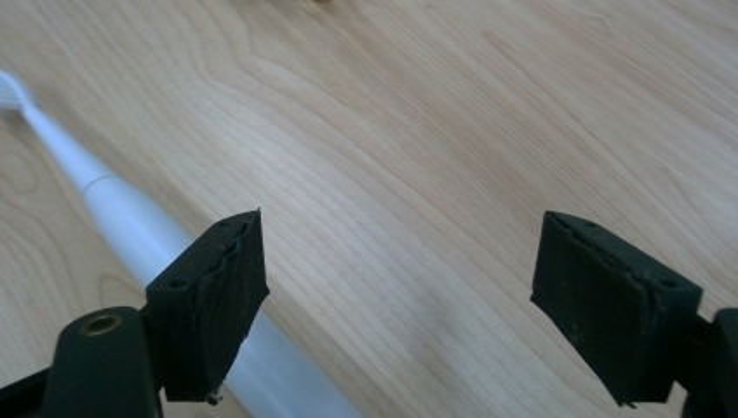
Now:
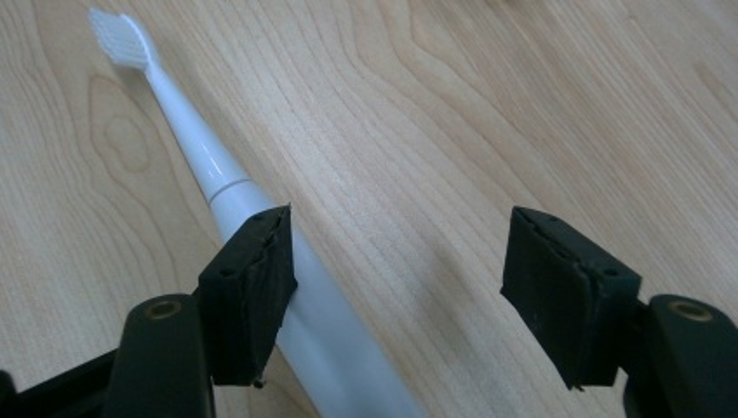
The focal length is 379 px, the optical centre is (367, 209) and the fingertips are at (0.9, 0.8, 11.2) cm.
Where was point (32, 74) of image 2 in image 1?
out of view
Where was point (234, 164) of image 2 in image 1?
[100, 165]
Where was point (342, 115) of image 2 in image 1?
[199, 119]
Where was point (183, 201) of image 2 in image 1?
[69, 208]
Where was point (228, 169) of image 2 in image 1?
[94, 169]
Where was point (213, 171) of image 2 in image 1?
[81, 173]
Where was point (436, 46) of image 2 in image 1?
[272, 54]
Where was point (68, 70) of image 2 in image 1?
out of view
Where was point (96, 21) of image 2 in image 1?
out of view
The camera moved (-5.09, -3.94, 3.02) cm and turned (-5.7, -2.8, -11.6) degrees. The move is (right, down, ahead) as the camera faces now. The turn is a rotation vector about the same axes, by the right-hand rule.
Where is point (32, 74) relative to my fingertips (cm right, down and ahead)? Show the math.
Same point in image 1: out of view, so can't triangulate
Estimated depth ≈ 14.8 cm
Right of the camera ≈ -13.2 cm
Down from the camera ≈ -5.4 cm
From the fingertips = (right, down, depth) - fingertips = (-13.2, -5.4, 14.8) - (0.9, 0.8, 11.2) = (-14.1, -6.2, 3.6) cm
Is that point where the fingertips would close? no
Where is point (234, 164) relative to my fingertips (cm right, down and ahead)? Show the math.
Same point in image 1: (100, 165)
Lens distortion: small
Corrected for the turn = (100, 165) rotated by (5.7, 2.8, 11.6) degrees = (139, 78)
Disparity in x = 139 - 234 = -95 px
Pixels from centre = 139 - 367 = -228 px
Depth = (focal length · move right - pixels from centre · move ahead) / disparity = (379 · (-5.09) - (-228) · 3.02) / (-95) = (-1929.11 - (-688.56)) / (-95) = -1240.55 / (-95) = 13.1 cm
Right of the camera = (x - centre x) · depth / focal length = (234 - 367) · 13.1 / 379 = -4.6 cm
Down from the camera = (y - centre y) · depth / focal length = (164 - 209) · 13.1 / 379 = -1.6 cm
From the fingertips = (right, down, depth) - fingertips = (-4.6, -1.6, 13.1) - (0.9, 0.8, 11.2) = (-5.5, -2.4, 1.9) cm
Is that point where the fingertips would close? no
